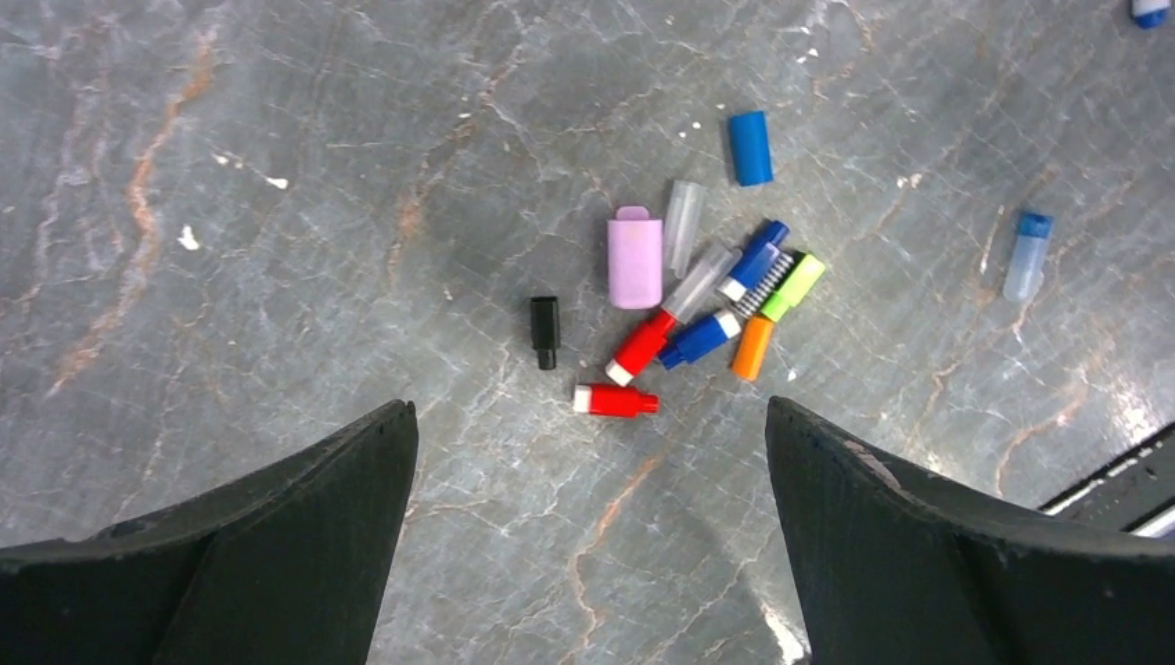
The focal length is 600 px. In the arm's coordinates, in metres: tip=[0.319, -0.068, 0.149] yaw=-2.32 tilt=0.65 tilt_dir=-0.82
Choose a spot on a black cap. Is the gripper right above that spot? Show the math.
Black cap: pixel (545, 305)
Where the gripper would land: (574, 306)
Offset right in the image ≈ -0.014 m
Offset up in the image ≈ 0.003 m
Image right, in the arm's axes = (cos(yaw), sin(yaw)) = (cos(-2.32), sin(-2.32)) = (-0.681, -0.732)
Image up, in the arm's axes = (-sin(yaw), cos(yaw)) = (0.732, -0.681)
Move = offset right × image right + offset up × image up = -0.014 × (-0.681, -0.732) + 0.003 × (0.732, -0.681) = (0.012, 0.008) m
Target = tip + move = (0.319, -0.068) + (0.012, 0.008) = (0.331, -0.060) m
Distance to move = √(0.012² + 0.008²) = 0.014 m
Lined up (within 0.02 m)? 0.014 < 0.02, so yes
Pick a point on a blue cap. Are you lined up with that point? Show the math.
Blue cap: pixel (744, 125)
Where the gripper would land: (574, 306)
Offset right in the image ≈ 0.074 m
Offset up in the image ≈ 0.081 m
Image right, in the arm's axes = (cos(yaw), sin(yaw)) = (cos(-2.32), sin(-2.32)) = (-0.681, -0.732)
Image up, in the arm's axes = (-sin(yaw), cos(yaw)) = (0.732, -0.681)
Move = offset right × image right + offset up × image up = 0.074 × (-0.681, -0.732) + 0.081 × (0.732, -0.681) = (0.009, -0.109) m
Target = tip + move = (0.319, -0.068) + (0.009, -0.109) = (0.328, -0.177) m
Distance to move = √(0.009² + (-0.109)²) = 0.109 m
Lined up (within 0.02 m)? 0.109 ≥ 0.02, so no
